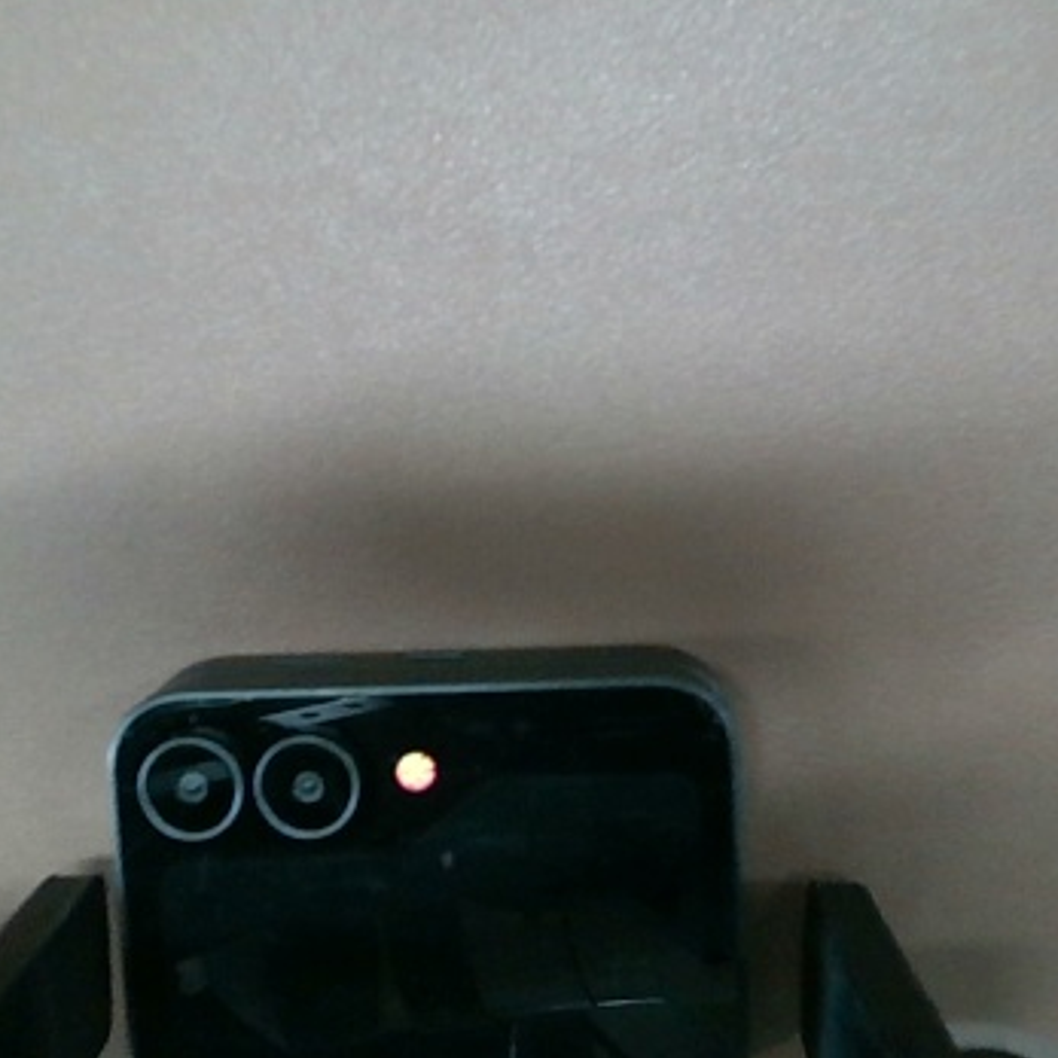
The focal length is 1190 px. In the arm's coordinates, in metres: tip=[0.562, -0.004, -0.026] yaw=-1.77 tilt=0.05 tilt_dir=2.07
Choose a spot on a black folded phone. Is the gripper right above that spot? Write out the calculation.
Black folded phone: pixel (422, 922)
Going straight down, the gripper lands at: (459, 908)
Error right in the image: about -0.001 m
Error up in the image: about 0.014 m
Image right, in the arm's axes = (cos(yaw), sin(yaw)) = (cos(-1.77), sin(-1.77)) = (-0.198, -0.980)
Image up, in the arm's axes = (-sin(yaw), cos(yaw)) = (0.980, -0.198)
Move = error right * image right + error up * image up = -0.001 * (-0.198, -0.980) + 0.014 * (0.980, -0.198) = (0.014, -0.002) m
Target = tip + move = (0.562, -0.004) + (0.014, -0.002) = (0.576, -0.006) m
Distance to move = sqrt(0.014^2 + (-0.002)^2) = 0.014 m
Lined up (within 0.02 m)? 0.014 < 0.02, so yes
